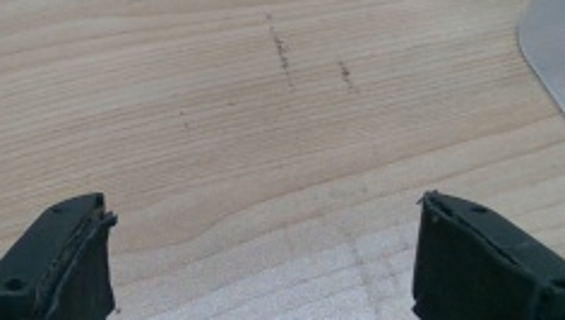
From where the camera sits, does the spot at (462, 234) lie nearer than the spot at (299, 13)?
Yes.
Would you say the counter seen at (241, 92) lies more than 300 millimetres from where the camera is?
No.
What's the range from the camera to the spot at (436, 297) (mm)?
98 millimetres.
From the camera, how far is the spot at (58, 191) (mm)?
179 millimetres.
please estimate depth for the spot at (277, 217)
[mm]
176 millimetres.
distance camera the spot at (277, 126)
[mm]
195 millimetres.
Could you estimate how far the spot at (183, 83) is from the camera (mm)?
205 millimetres.
Let me check the distance from the counter seen at (241, 92) to the spot at (277, 217). [mm]
54 millimetres.
